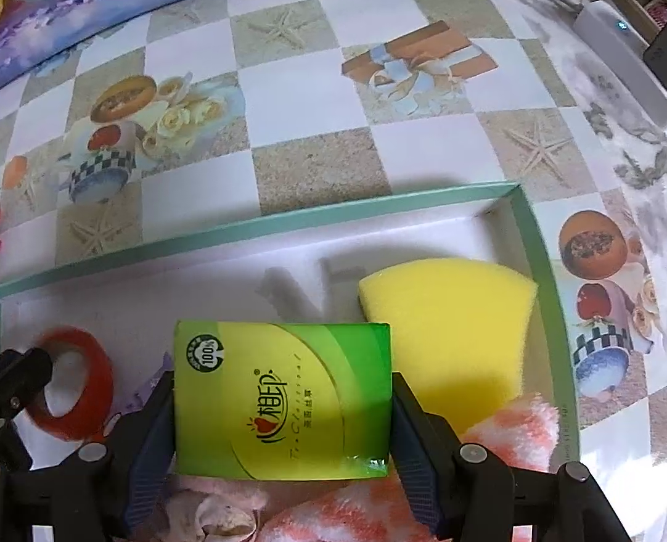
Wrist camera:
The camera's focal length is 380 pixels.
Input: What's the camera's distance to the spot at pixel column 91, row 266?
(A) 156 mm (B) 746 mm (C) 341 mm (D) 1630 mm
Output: (A) 156 mm
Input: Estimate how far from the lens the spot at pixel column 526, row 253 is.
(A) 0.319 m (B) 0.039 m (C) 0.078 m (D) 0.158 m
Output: (D) 0.158 m
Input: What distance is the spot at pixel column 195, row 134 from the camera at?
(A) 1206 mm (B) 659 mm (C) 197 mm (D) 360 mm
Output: (C) 197 mm
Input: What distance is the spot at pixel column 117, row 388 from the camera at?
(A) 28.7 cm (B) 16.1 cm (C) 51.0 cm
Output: (B) 16.1 cm
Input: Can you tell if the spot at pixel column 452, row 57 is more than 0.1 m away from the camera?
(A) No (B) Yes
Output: (B) Yes
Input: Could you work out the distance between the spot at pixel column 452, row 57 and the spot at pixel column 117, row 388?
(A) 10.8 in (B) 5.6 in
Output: (A) 10.8 in
